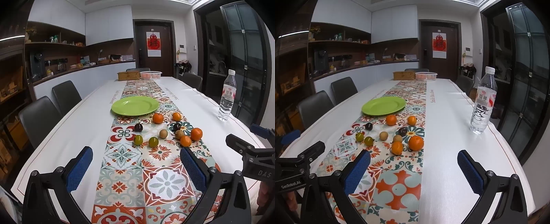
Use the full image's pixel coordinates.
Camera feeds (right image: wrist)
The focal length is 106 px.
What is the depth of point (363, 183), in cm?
17.9
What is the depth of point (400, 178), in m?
0.199
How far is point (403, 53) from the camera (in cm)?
205.5
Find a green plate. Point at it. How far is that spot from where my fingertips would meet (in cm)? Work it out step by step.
Where the fingertips would meet: at (415, 148), depth ≈ 12.9 cm
Green plate: at (384, 105), depth ≈ 52.4 cm
Ahead = object depth - fingertip depth = 52.4 - 12.9 = 39.5 cm
Right of the fingertips ≈ -15.3 cm
Down from the fingertips ≈ -10.4 cm
Total distance = √(ahead² + right² + down²) = √(39.5² + (-15.3)² + (-10.4)²) = 43.6 cm
